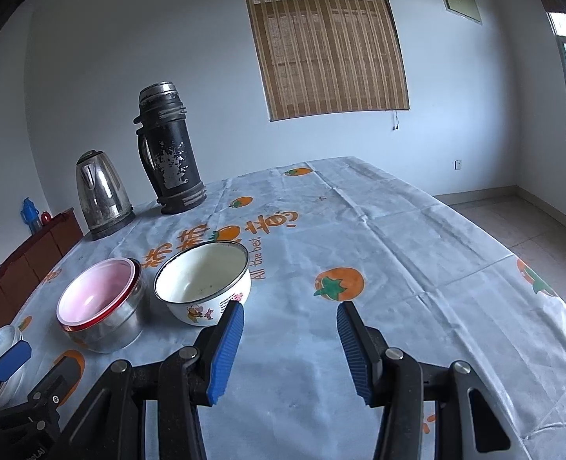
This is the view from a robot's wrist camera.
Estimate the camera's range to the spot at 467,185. Estimated at 1985 mm.
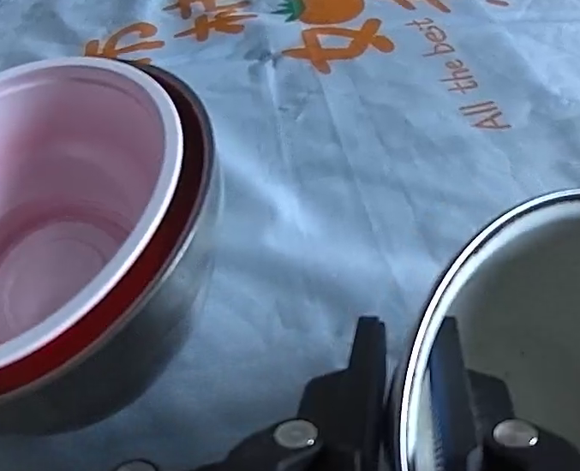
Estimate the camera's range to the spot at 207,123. Estimated at 142 mm.
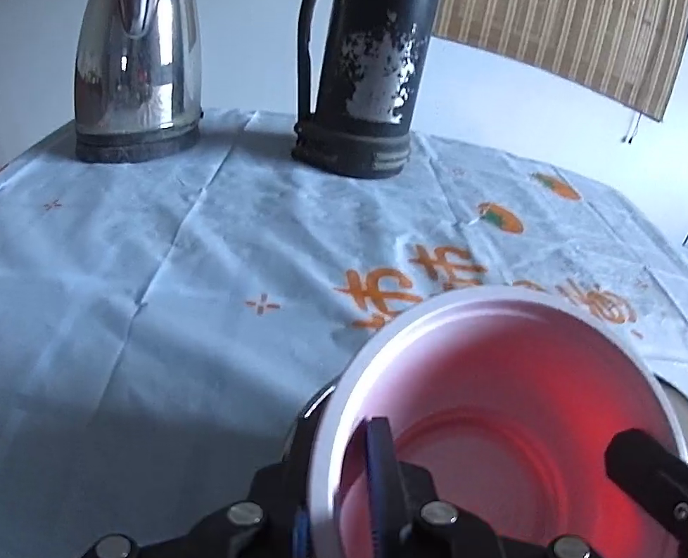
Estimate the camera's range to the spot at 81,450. Estimated at 163 mm.
